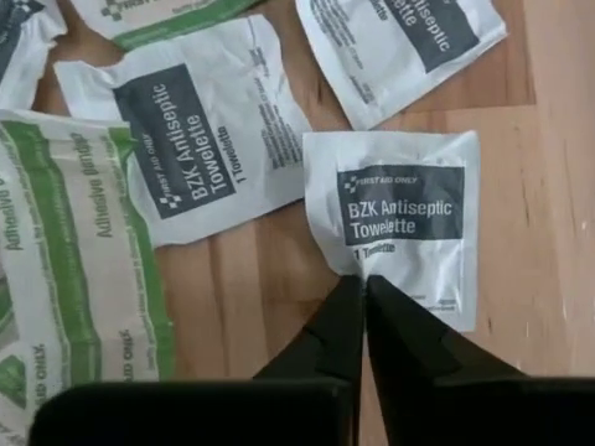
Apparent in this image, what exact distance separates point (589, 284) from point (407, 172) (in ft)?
0.179

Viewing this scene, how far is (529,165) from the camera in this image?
0.088 meters

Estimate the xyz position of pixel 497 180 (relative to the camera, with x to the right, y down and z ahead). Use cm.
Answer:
(4.5, -1.0, 8.7)

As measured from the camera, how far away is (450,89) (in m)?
0.085

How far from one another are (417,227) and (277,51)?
0.048 metres

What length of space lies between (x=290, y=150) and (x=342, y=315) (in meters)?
0.035

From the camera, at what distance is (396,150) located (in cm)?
8.4

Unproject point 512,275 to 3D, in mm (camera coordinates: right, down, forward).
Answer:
(50, 12, 89)

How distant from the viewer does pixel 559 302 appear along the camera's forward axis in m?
0.091

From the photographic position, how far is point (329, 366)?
0.061m

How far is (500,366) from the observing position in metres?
0.059

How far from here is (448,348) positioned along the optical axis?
0.064m

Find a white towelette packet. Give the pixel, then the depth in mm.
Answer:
(403, 216), 86 mm

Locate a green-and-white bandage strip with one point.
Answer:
[56, 236]

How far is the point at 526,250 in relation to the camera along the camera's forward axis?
0.291 ft
